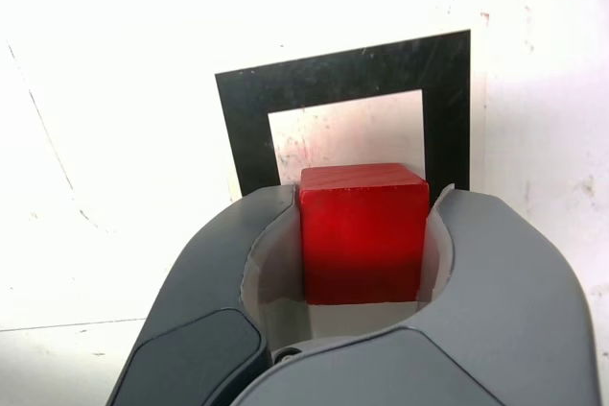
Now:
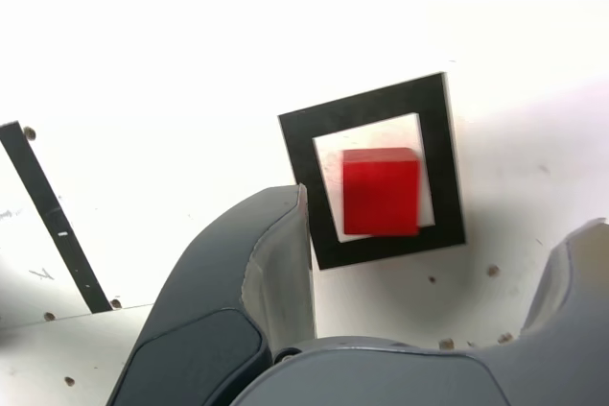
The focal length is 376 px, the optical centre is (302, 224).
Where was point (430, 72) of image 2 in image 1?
[450, 29]
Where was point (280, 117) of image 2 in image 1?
[218, 77]
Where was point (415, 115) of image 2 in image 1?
[420, 93]
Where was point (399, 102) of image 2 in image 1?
[398, 70]
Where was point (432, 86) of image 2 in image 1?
[449, 51]
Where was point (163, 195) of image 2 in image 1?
[41, 179]
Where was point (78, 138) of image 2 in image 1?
out of view
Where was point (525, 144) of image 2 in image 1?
[568, 151]
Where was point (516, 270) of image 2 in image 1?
hidden
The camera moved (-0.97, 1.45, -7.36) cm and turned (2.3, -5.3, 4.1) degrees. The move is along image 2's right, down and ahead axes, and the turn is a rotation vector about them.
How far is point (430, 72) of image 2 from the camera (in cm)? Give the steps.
Same point in image 1: (450, 29)
Lens distortion: small
With the camera's turn undone = (450, 29) rotated by (-2.3, 5.3, -4.1) degrees = (474, 29)
Shift in x = 474 - 430 = 44 px
Pixels from centre = 474 - 302 = 172 px
Depth = (focal length · move right - pixels from centre · move ahead) / shift = (376 · (-0.97) - 172 · (-7.36)) / 44 = (-364.72 - (-1265.92)) / 44 = 901.2 / 44 = 20.5 cm
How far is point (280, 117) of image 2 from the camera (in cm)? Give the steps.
Same point in image 1: (218, 77)
Lens distortion: small
With the camera's turn undone = (218, 77) rotated by (-2.3, 5.3, -4.1) degrees = (245, 101)
Shift in x = 245 - 280 = -35 px
Pixels from centre = 245 - 302 = -57 px
Depth = (focal length · move right - pixels from centre · move ahead) / shift = (376 · (-0.97) - (-57) · (-7.36)) / (-35) = (-364.72 - 419.52) / (-35) = -784.24 / (-35) = 22.4 cm
